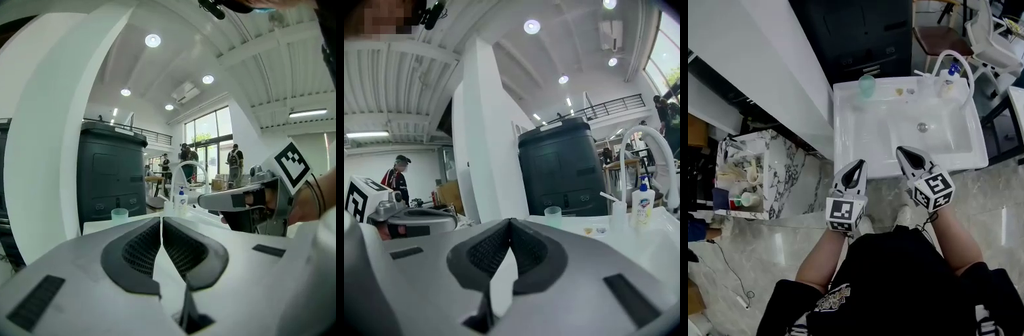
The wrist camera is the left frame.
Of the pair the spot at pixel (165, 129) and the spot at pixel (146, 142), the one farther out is the spot at pixel (165, 129).
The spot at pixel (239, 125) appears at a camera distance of 4.07 meters.
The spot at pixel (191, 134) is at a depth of 6.50 meters.
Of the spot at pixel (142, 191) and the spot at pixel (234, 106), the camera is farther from the spot at pixel (234, 106).
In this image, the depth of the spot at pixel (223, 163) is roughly 5.02 meters.
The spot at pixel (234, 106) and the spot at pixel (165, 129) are 4.44 meters apart.
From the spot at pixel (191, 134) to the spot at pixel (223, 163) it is 2.74 meters.
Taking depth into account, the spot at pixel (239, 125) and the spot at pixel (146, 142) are 5.10 meters apart.
